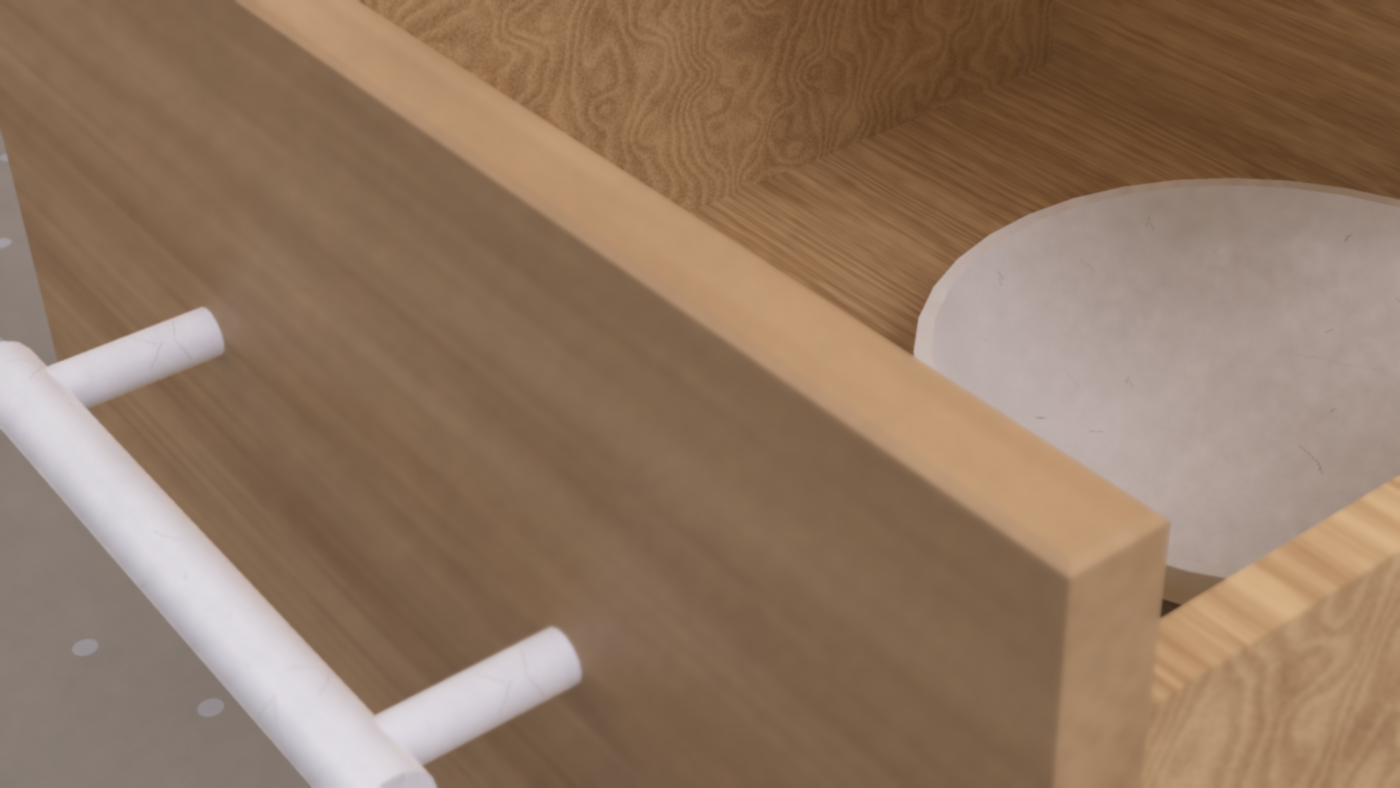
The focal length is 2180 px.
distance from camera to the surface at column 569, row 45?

45.0 centimeters.

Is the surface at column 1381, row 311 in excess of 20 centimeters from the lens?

Yes.

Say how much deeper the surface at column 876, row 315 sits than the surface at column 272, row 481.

11.4 centimeters.

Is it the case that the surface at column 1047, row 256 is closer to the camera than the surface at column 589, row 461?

No.

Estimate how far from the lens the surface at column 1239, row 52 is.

49.5 centimeters.

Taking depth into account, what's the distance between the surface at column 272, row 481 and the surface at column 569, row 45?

14.4 centimeters.

